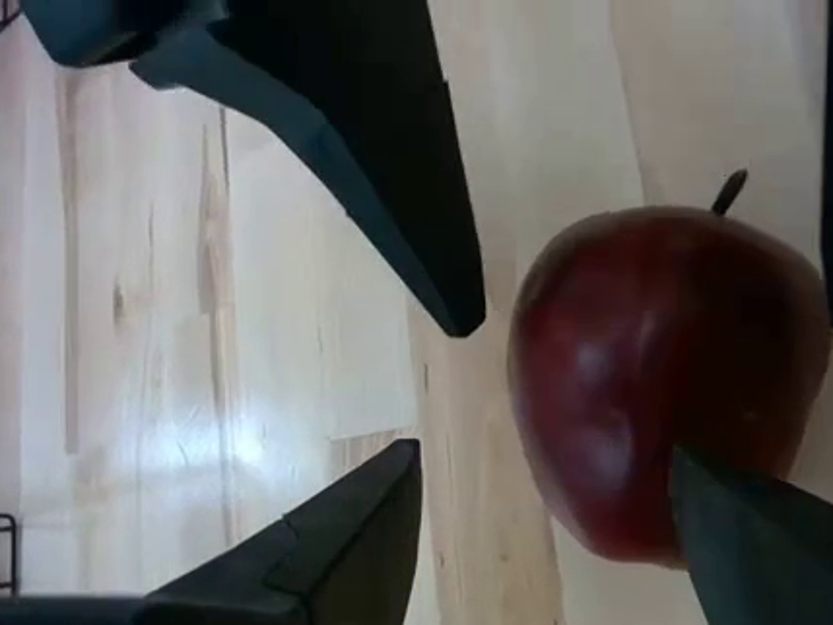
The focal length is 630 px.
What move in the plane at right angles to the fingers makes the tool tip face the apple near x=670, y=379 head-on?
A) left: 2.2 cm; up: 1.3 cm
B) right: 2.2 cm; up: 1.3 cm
B
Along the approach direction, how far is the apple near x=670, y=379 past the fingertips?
0.8 cm
